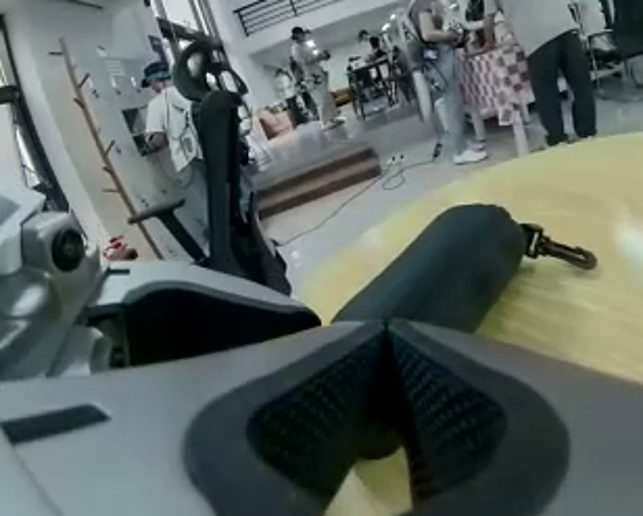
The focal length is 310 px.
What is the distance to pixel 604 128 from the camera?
1.565m

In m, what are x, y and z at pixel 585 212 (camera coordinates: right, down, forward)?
(0.214, -0.026, 0.202)

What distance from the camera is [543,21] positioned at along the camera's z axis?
1.155 meters

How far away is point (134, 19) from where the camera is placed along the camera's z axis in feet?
10.006

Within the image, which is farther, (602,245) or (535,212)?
(535,212)

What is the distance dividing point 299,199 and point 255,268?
2060mm

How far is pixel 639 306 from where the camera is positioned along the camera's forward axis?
128 millimetres

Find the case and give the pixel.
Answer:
(429, 262)

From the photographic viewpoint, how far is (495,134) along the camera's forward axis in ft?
7.693

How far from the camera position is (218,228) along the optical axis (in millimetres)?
858

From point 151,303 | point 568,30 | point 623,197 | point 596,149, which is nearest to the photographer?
point 151,303

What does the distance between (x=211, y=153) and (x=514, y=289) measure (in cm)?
76.7

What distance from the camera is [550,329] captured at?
157 mm

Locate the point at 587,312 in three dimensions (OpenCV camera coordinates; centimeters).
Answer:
(15.0, 4.2, 14.8)

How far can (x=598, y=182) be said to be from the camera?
0.708 feet

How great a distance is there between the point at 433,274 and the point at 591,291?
10.8 cm

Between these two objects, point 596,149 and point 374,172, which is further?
point 374,172

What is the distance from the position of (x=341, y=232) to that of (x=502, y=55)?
158.5cm
